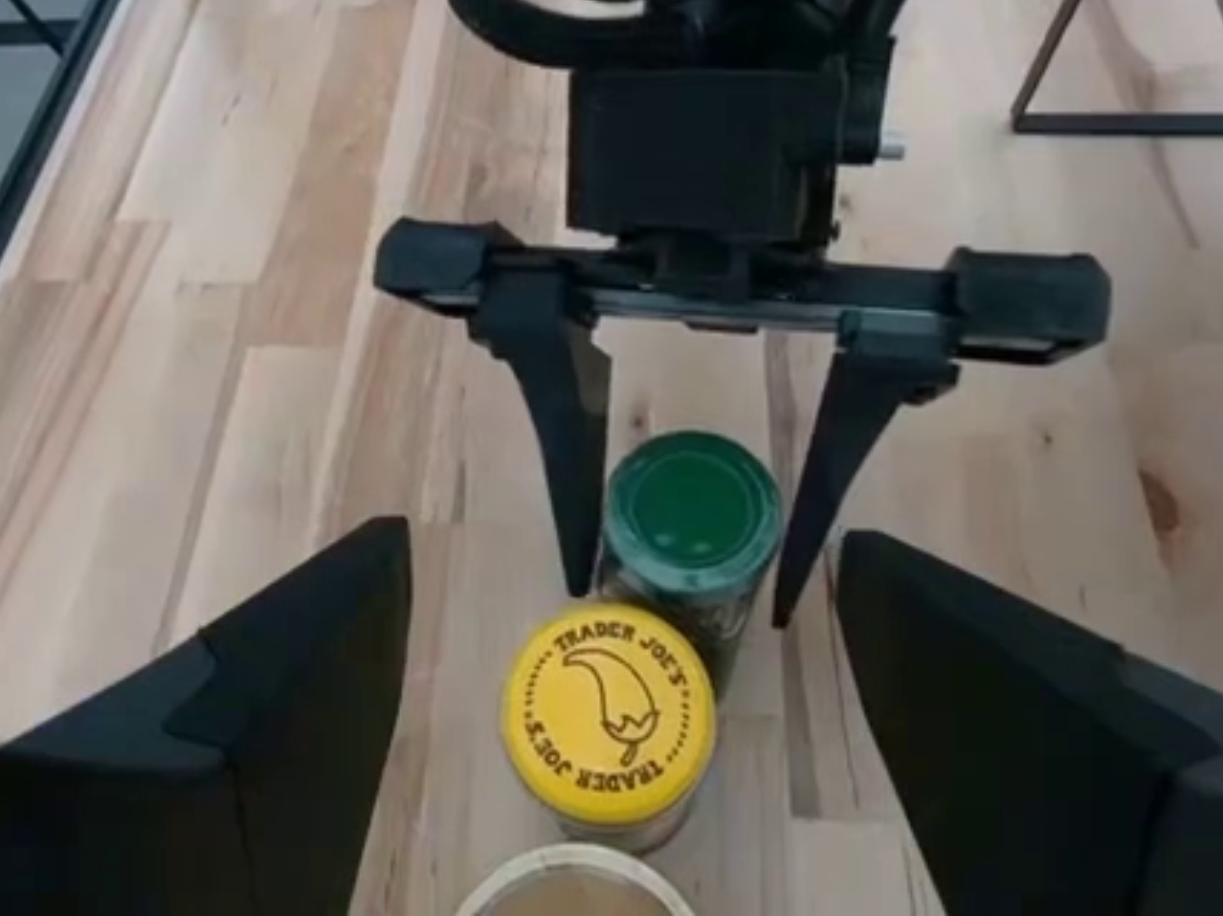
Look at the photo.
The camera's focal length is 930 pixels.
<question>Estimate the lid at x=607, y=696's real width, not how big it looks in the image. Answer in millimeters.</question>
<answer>Approx. 47mm.</answer>
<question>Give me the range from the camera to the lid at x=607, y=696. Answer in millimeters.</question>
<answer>Approx. 210mm.</answer>
